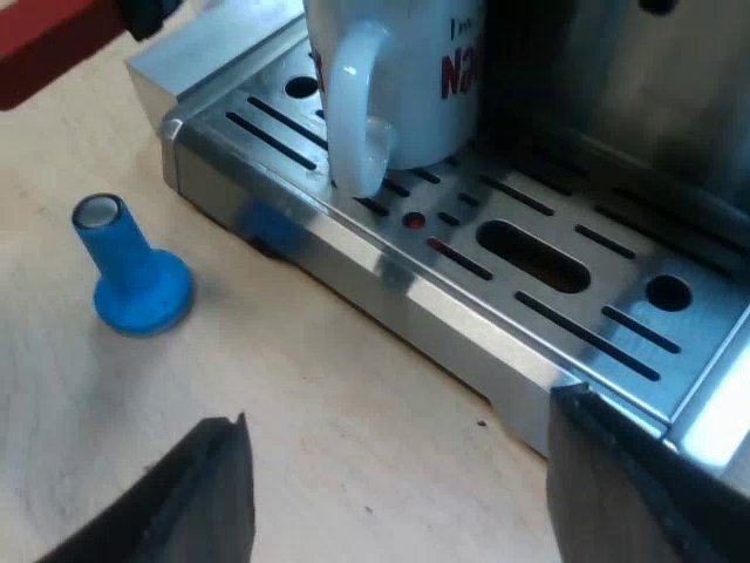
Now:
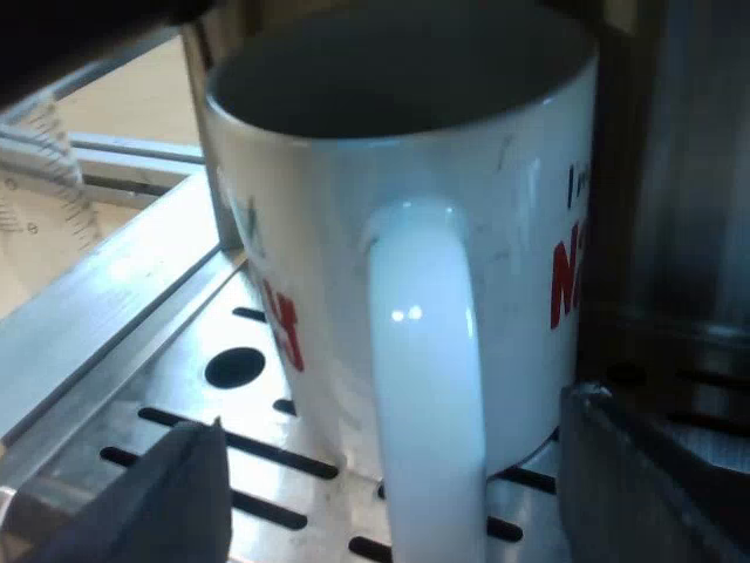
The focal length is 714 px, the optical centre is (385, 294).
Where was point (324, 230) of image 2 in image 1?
[333, 26]
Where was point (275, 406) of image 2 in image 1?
[316, 113]
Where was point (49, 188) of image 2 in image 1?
out of view
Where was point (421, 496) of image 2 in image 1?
[337, 142]
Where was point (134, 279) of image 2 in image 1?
[258, 19]
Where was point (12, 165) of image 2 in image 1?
out of view
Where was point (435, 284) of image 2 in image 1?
[359, 62]
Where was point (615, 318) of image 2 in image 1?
[512, 107]
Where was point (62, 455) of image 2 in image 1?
[207, 111]
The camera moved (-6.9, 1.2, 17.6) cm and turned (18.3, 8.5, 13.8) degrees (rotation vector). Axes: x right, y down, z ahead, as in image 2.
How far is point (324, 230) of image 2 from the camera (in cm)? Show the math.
Same point in image 1: (333, 26)
Lens distortion: small
Corrected for the turn = (333, 26) rotated by (-18.3, -8.5, -13.8) degrees = (197, 292)
Parallax in x = 197 - 324 = -127 px
Pixels from centre = 197 - 385 = -188 px
Depth = (focal length * move right - pixels from centre * move ahead) / parallax = (714 * (-6.9) - (-188) * 17.6) / (-127) = (-4926.6 - (-3308.8)) / (-127) = -1617.8 / (-127) = 12.7 cm
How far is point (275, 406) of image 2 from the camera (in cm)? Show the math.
Same point in image 1: (316, 113)
Lens distortion: small
Corrected for the turn = (316, 113) rotated by (-18.3, -8.5, -13.8) degrees = (196, 376)
Parallax in x = 196 - 275 = -79 px
Pixels from centre = 196 - 385 = -189 px
Depth = (focal length * move right - pixels from centre * move ahead) / parallax = (714 * (-6.9) - (-189) * 17.6) / (-79) = (-4926.6 - (-3326.4)) / (-79) = -1600.2 / (-79) = 20.3 cm
